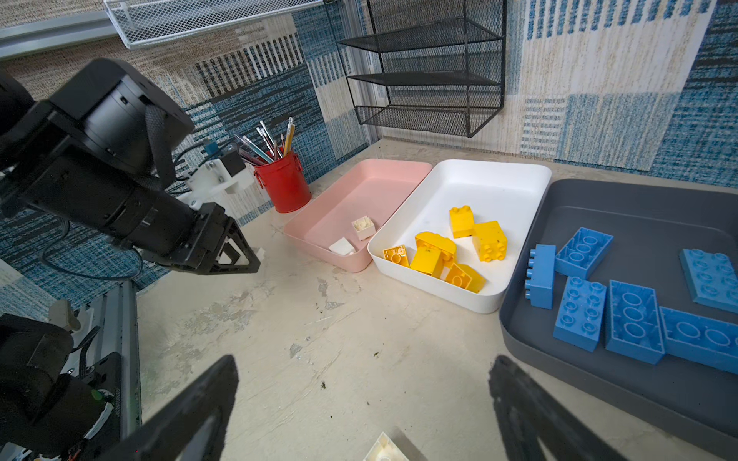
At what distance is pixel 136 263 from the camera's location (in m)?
0.56

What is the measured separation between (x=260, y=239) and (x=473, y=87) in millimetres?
535

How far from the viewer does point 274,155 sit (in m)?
0.59

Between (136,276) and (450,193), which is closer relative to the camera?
(450,193)

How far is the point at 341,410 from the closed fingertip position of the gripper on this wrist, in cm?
20.7

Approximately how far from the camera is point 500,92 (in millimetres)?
504

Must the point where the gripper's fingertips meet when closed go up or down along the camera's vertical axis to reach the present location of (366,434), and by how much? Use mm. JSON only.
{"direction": "down", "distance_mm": 130}

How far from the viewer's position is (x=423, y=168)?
0.52 m

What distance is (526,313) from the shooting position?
282mm

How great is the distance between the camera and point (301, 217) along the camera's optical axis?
0.50 m

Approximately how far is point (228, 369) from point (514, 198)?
462 mm

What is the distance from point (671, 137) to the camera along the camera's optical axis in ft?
1.25

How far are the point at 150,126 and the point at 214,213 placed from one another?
0.09 meters

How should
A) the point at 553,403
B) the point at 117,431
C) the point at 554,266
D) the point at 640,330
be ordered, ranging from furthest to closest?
the point at 117,431, the point at 554,266, the point at 640,330, the point at 553,403

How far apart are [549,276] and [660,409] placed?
118mm

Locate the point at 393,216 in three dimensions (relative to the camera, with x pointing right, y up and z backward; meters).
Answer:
(0.044, 0.017, -0.412)

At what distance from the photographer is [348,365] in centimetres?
29.3

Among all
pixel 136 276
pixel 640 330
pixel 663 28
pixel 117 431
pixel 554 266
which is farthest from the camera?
pixel 136 276

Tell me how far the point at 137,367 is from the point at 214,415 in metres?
0.43

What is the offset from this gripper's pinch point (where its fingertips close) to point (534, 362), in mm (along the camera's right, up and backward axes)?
(155, -64, -141)

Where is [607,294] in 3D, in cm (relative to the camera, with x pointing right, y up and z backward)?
(24.1, -6.2, -25.7)

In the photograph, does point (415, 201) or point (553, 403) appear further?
point (415, 201)

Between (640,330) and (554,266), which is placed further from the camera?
(554,266)

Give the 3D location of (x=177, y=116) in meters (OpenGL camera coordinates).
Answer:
(-0.153, 0.085, -0.212)

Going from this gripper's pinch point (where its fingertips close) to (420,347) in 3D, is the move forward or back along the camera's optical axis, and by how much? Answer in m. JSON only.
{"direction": "forward", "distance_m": 0.194}

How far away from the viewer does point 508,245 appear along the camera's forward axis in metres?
0.36

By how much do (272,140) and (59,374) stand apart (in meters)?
0.48
